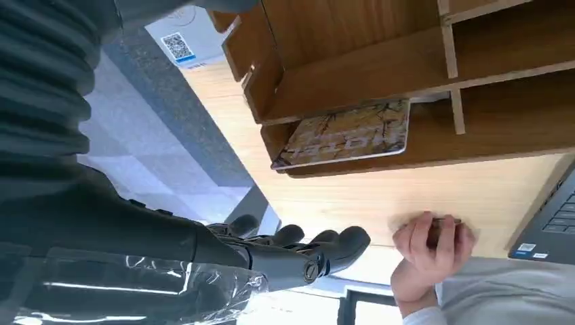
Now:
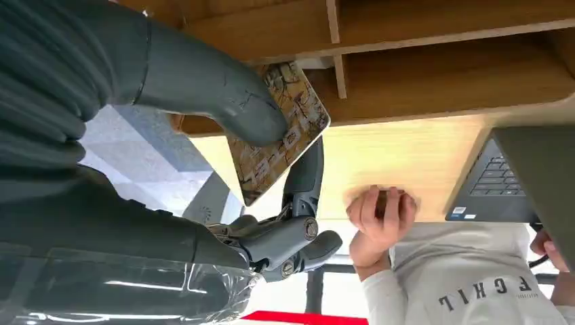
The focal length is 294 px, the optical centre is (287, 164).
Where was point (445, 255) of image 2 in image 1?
[504, 297]
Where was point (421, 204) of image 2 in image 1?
[480, 237]
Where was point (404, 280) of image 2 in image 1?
[454, 322]
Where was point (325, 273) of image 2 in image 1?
[358, 304]
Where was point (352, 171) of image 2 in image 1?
[403, 195]
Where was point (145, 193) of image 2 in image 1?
[185, 205]
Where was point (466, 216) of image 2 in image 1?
[535, 254]
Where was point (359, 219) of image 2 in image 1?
[408, 247]
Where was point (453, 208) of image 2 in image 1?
[520, 245]
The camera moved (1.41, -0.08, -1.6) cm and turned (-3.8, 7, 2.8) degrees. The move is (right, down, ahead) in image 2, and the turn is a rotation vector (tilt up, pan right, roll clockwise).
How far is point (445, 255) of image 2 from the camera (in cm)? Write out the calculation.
Match in image 1: (504, 297)
Lens distortion: small
With the camera's turn undone = (504, 297) rotated by (3.8, -7, -2.8) degrees = (453, 256)
Parallax in x = 453 - 445 = 8 px, too small to triangulate
Depth by eye ~ 74.8 cm
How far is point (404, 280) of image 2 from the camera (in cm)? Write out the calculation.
Match in image 1: (454, 322)
Lens distortion: small
With the camera's turn undone = (454, 322) rotated by (3.8, -7, -2.8) degrees = (411, 283)
Parallax in x = 411 - 404 = 7 px, too small to triangulate
Depth by eye ~ 78.2 cm
